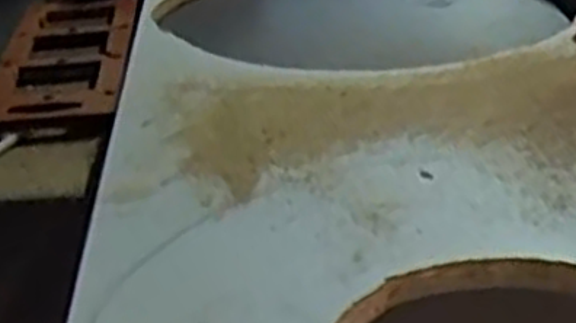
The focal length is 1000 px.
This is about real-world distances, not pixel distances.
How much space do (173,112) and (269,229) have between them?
0.537 ft

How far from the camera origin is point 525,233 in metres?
0.515

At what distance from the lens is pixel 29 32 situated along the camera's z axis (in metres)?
0.876

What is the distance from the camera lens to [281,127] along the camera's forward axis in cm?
63.2

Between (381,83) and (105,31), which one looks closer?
(381,83)

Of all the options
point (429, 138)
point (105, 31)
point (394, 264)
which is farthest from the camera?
point (105, 31)

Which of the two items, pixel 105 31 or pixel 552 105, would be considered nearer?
pixel 552 105

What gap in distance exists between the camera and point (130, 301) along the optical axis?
1.528 feet

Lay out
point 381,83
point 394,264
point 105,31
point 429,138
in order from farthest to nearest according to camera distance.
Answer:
point 105,31, point 381,83, point 429,138, point 394,264

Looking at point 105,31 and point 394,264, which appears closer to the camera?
point 394,264

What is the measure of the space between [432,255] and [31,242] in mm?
258

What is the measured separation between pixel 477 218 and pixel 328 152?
11.4 centimetres

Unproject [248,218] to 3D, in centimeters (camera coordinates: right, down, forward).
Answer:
(-2.2, 3.1, 53.9)

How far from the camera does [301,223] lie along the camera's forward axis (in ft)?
1.746

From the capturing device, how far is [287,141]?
24.30 inches

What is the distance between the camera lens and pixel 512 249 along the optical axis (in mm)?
499

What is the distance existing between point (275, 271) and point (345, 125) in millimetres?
167

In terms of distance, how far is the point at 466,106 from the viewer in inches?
25.54

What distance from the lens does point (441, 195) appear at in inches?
21.61

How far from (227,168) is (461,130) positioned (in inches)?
5.66

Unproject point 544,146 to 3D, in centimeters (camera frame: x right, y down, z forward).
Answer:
(14.5, -0.9, 59.5)

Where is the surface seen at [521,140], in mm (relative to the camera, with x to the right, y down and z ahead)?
(134, -12, 602)

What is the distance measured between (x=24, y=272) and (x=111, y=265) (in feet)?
0.503
